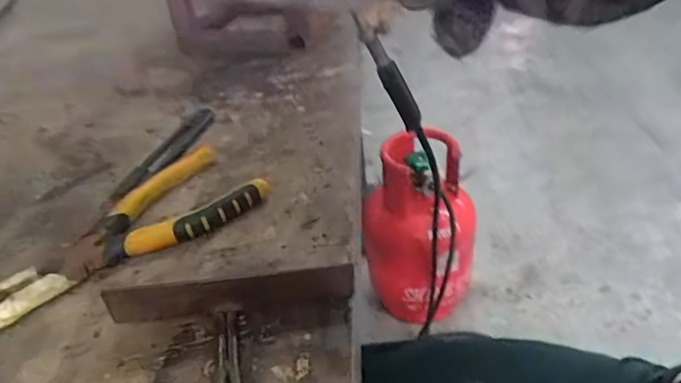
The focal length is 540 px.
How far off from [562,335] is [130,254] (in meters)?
1.065

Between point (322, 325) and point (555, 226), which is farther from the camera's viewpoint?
point (555, 226)

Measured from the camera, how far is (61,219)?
37.9cm

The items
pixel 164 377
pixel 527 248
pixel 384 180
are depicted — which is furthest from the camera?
pixel 527 248

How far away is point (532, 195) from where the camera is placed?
1527mm

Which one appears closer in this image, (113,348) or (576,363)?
(113,348)

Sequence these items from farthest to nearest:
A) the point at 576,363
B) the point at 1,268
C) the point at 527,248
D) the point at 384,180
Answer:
the point at 527,248, the point at 384,180, the point at 576,363, the point at 1,268

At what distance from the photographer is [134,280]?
327 mm

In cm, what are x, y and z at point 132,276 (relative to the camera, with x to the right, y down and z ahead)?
(-12.7, 5.2, 32.9)

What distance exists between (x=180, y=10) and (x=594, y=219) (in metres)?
1.223

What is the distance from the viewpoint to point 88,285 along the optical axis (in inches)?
12.76

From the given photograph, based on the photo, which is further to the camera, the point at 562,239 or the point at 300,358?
the point at 562,239

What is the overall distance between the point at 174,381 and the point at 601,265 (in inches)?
51.36

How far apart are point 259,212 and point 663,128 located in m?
1.820

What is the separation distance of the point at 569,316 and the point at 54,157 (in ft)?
3.664

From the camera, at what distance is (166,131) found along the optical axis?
475 millimetres

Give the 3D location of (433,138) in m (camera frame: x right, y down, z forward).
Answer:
(0.194, -0.111, 1.120)

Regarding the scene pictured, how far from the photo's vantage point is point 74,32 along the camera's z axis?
0.799m

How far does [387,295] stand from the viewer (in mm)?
1164

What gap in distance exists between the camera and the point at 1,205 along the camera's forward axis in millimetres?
406

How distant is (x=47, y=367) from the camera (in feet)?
0.927

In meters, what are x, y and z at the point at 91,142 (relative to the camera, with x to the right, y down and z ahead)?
(-0.219, -0.043, 0.472)

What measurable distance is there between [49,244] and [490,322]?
3.499 feet
